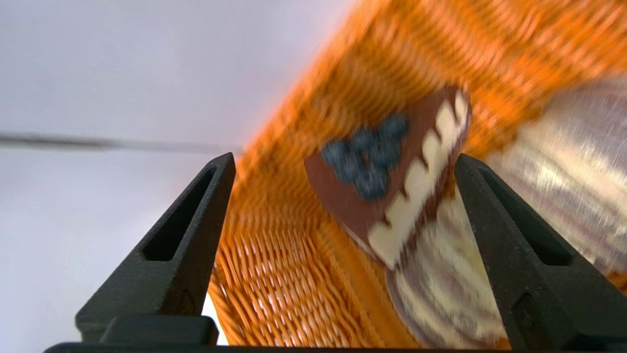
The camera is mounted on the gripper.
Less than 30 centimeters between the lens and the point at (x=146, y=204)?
Yes.

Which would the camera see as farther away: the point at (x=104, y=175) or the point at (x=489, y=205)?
The point at (x=104, y=175).

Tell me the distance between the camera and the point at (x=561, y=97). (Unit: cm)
About 14 centimeters.

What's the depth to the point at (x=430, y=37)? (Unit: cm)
About 16 centimeters.

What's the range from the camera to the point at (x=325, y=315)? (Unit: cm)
About 22 centimeters.

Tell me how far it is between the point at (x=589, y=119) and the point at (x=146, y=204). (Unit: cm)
About 22 centimeters.

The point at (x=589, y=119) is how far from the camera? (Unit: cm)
About 12 centimeters.

